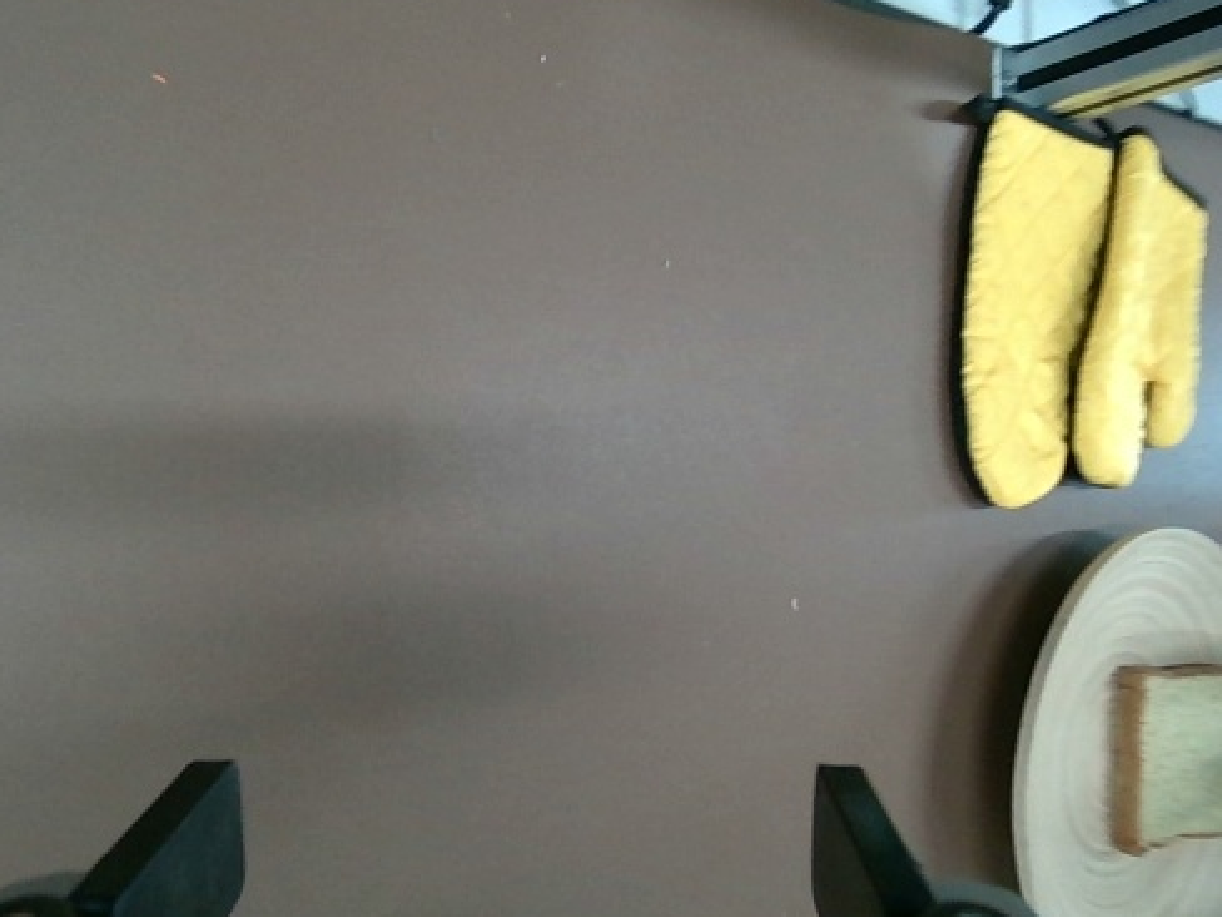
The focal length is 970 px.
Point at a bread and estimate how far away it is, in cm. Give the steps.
Location: (1195, 730)
Endpoints: (1193, 834), (1196, 664)
Apparent span = √((1196 - 1193)² + (834 - 664)²) = 170 px
Actual span ≈ 11.1 cm
Distance = focal length · actual span / apparent span = 970 · 11.1 / 170 = 63.3 cm
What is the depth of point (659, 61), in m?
0.444
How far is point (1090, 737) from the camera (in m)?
0.610
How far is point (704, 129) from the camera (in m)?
0.458
